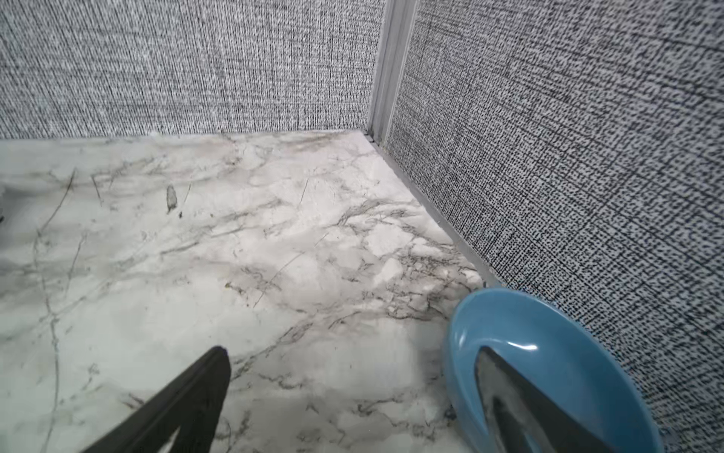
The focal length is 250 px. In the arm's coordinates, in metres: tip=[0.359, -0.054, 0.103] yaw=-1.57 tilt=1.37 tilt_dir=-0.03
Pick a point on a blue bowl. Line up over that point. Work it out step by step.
Blue bowl: pixel (549, 333)
Going straight down, the gripper lands at: (335, 438)
Error right in the picture ≈ 0.167 m
Error up in the picture ≈ 0.064 m
Picture right, in the arm's axes = (cos(yaw), sin(yaw)) = (cos(-1.57), sin(-1.57)) = (0.001, -1.000)
Picture up, in the arm's axes = (-sin(yaw), cos(yaw)) = (1.000, 0.001)
Move = error right × picture right + error up × picture up = 0.167 × (0.001, -1.000) + 0.064 × (1.000, 0.001) = (0.064, -0.167) m
New position = tip + move = (0.359, -0.054) + (0.064, -0.167) = (0.423, -0.221) m
Distance to move = √(0.064² + (-0.167)²) = 0.179 m
Lined up already (within 0.02 m)? 0.179 ≥ 0.02, so no
